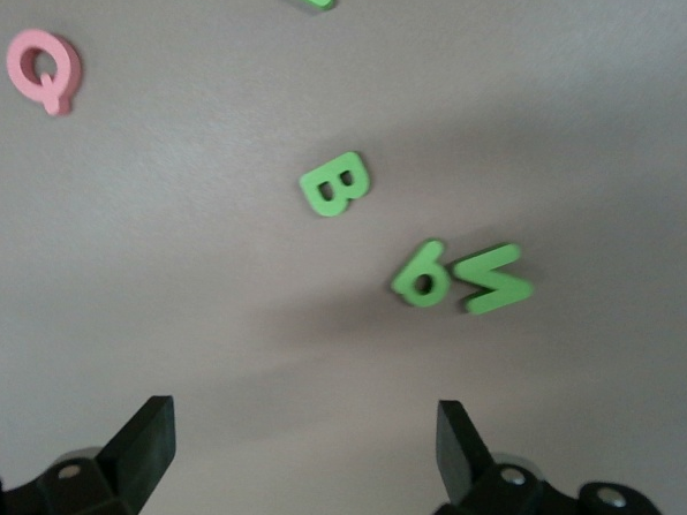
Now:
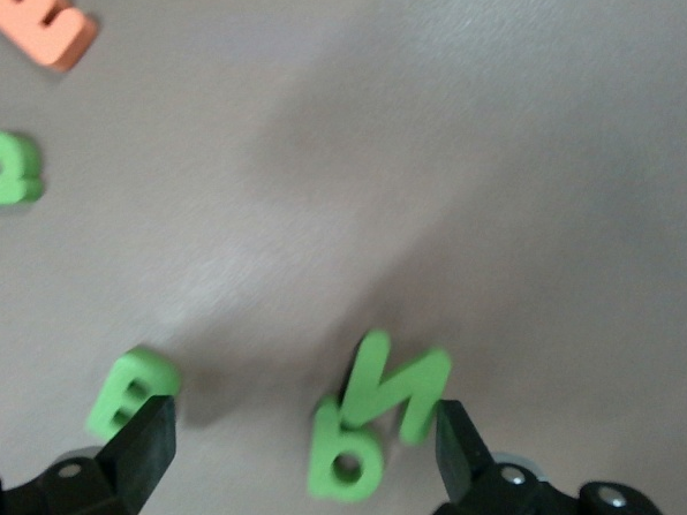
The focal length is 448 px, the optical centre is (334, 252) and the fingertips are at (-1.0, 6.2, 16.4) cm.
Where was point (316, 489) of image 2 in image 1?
[398, 286]
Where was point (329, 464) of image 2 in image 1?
[415, 276]
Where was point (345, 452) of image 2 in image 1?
[429, 274]
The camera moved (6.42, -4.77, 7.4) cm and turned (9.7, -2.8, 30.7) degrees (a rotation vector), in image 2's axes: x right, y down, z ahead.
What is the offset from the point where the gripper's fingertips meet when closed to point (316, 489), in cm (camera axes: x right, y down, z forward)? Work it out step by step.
Same point in image 1: (398, 286)
Lens distortion: small
Corrected for the turn = (398, 286) rotated by (-9.7, 2.8, -30.7) degrees = (450, 316)
Shift in y = 316 - 489 = -173 px
Pixels from centre = 316 - 252 = 64 px
Depth = (focal length * move down - pixels from centre * move ahead) / shift = (448 * (-4.77) - 64 * 7.4) / (-173) = (-2136.96 - 473.6) / (-173) = -2610.56 / (-173) = 15.1 cm
Right of the camera = (x - centre x) * depth / focal length = (316 - 334) * 15.1 / 448 = -0.6 cm
Down from the camera = (y - centre y) * depth / focal length = (489 - 252) * 15.1 / 448 = 8.0 cm
Offset = (right, down, depth) - fingertips = (-0.6, 8.0, 15.1) - (-1.0, 6.2, 16.4) = (0.4, 1.8, -1.3) cm
Is that point where the fingertips would close? maybe
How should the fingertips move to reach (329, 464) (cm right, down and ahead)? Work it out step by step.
Same point in image 1: (415, 276)
Lens distortion: small
Corrected for the turn = (415, 276) rotated by (-9.7, 2.8, -30.7) degrees = (459, 298)
Shift in y = 298 - 464 = -166 px
Pixels from centre = 298 - 252 = 46 px
Depth = (focal length * move down - pixels from centre * move ahead) / shift = (448 * (-4.77) - 46 * 7.4) / (-166) = (-2136.96 - 340.4) / (-166) = -2477.36 / (-166) = 14.9 cm
Right of the camera = (x - centre x) * depth / focal length = (329 - 334) * 14.9 / 448 = -0.2 cm
Down from the camera = (y - centre y) * depth / focal length = (464 - 252) * 14.9 / 448 = 7.1 cm
Offset = (right, down, depth) - fingertips = (-0.2, 7.1, 14.9) - (-1.0, 6.2, 16.4) = (0.8, 0.9, -1.5) cm
Is that point where the fingertips would close? yes
